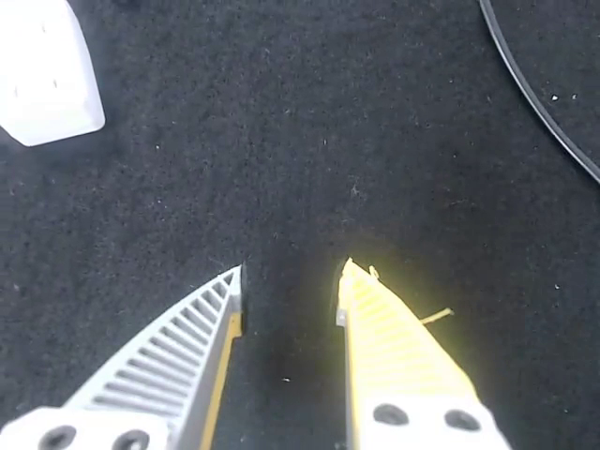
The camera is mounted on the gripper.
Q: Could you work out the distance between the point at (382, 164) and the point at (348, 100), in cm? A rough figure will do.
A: 3 cm
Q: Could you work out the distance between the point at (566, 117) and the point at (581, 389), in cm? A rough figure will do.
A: 11 cm
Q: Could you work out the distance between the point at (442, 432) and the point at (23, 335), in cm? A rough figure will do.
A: 13 cm
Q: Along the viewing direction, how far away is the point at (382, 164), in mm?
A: 163 mm
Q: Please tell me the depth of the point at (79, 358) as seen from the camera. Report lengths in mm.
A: 140 mm
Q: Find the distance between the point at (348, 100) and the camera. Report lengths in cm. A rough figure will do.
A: 17 cm
